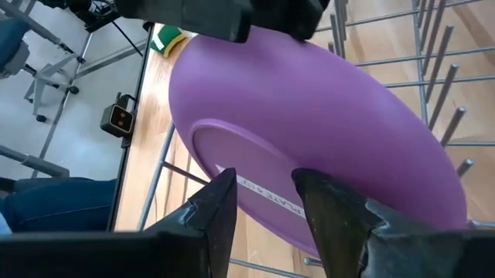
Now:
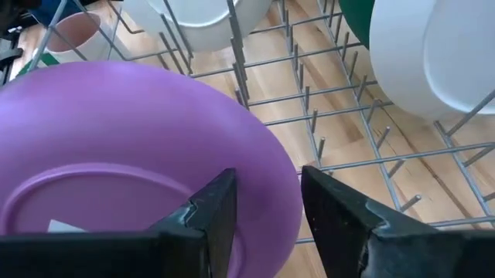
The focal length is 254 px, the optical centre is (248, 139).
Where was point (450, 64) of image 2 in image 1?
out of view
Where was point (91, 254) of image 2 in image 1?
on the gripper
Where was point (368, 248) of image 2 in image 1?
on the gripper
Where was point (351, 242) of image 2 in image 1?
on the gripper
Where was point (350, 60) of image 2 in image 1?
out of view
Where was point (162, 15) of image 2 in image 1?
out of view
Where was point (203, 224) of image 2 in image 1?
on the gripper
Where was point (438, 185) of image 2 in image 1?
out of view
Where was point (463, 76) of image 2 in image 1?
out of view
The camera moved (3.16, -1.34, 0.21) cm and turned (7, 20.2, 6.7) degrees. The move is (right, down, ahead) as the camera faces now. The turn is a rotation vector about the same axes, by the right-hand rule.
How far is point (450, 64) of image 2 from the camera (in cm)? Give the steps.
In image 1: out of view, so can't triangulate
Depth ≈ 19.9 cm
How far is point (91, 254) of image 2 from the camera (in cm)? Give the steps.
In image 1: it moves with the camera, so can't triangulate
Depth ≈ 3.5 cm
